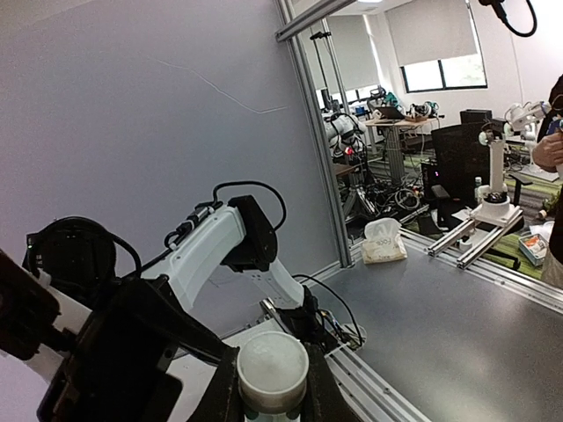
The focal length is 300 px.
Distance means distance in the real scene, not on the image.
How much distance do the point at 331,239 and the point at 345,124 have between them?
1.647 meters

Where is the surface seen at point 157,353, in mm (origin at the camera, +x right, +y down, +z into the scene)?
(-72, 92, 162)

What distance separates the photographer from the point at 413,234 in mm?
1019

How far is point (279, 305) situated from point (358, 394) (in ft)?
0.843

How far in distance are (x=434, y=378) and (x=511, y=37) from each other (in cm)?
494.0

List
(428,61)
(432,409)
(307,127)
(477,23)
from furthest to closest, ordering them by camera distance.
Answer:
1. (428,61)
2. (477,23)
3. (307,127)
4. (432,409)

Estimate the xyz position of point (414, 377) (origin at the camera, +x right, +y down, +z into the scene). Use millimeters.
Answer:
(289, 350, 498)

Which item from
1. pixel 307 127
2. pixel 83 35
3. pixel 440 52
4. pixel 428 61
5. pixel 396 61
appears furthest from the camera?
pixel 396 61

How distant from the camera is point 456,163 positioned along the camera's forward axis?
178.4 centimetres

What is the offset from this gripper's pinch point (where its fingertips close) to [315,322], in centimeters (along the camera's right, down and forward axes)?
(10.1, 22.6, 58.8)

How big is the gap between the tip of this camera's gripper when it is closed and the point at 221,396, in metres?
0.032

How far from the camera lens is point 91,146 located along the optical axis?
0.601 metres

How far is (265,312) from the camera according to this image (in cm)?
86.3

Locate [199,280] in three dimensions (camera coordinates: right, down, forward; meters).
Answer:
(-0.084, 0.083, 0.325)

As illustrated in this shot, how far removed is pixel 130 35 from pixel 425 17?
541.8 centimetres

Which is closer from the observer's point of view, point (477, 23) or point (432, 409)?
point (432, 409)

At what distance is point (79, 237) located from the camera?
19.3 centimetres

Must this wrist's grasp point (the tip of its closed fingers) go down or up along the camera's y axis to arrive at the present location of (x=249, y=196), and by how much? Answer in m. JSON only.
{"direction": "up", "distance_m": 0.067}

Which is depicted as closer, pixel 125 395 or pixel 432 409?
pixel 125 395

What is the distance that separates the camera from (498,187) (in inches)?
33.55

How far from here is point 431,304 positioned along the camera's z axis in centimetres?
67.4

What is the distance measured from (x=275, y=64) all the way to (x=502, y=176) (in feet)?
2.763

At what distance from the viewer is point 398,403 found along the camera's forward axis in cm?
45.5

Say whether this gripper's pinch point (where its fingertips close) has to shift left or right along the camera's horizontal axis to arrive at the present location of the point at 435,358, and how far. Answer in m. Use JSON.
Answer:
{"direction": "right", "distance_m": 0.349}

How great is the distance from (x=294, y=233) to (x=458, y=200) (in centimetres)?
153.4

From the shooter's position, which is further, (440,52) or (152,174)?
(440,52)

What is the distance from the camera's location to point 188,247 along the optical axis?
338 mm
